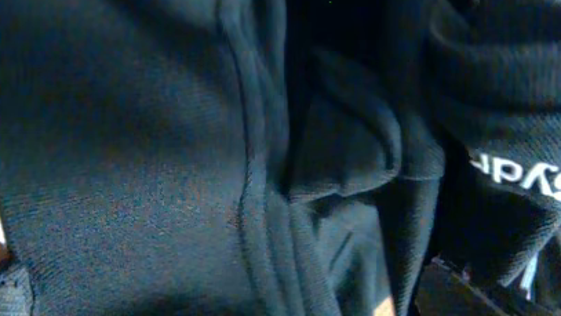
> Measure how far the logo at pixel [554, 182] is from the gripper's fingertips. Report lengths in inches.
approx. 2.9 in
